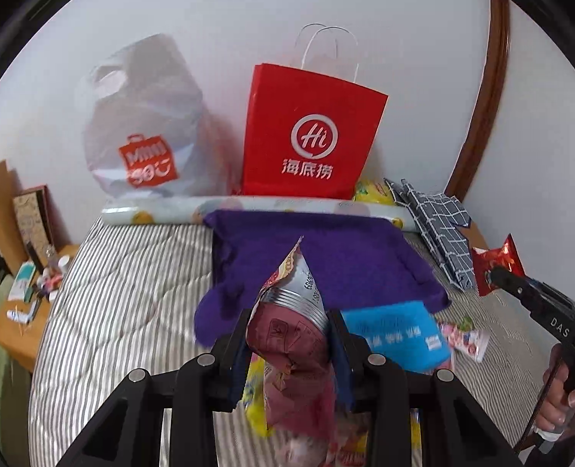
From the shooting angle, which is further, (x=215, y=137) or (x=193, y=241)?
(x=215, y=137)

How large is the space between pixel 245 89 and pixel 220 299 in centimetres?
41.4

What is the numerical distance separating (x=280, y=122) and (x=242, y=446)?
43.7 centimetres

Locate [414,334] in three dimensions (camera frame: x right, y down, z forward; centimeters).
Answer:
(13.4, 10.3, 20.4)

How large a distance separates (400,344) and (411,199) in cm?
38.9

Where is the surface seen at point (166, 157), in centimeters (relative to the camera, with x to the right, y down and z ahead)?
(-18.8, -12.3, 31.9)

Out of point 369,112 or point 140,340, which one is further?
point 369,112

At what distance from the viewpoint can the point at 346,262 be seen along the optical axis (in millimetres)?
365

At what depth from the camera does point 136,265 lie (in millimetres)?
283

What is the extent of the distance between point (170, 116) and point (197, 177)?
11.7 cm

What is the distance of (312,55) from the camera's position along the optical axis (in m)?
0.40

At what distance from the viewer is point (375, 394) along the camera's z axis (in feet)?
0.19

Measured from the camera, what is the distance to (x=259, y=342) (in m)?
0.09

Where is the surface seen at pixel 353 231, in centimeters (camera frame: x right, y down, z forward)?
(12.4, -0.4, 42.8)

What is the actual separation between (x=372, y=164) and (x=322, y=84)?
1.052ft

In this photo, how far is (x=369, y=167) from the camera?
23.39 inches

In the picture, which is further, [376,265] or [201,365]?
[376,265]

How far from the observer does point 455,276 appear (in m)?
0.37

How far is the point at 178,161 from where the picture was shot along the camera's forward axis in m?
0.33

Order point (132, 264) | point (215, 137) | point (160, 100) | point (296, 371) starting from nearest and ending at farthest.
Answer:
point (296, 371) < point (160, 100) < point (132, 264) < point (215, 137)

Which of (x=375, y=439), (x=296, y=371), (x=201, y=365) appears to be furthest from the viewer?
(x=296, y=371)

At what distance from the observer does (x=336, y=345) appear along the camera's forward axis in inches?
3.38

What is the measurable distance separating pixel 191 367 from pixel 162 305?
22.0 cm
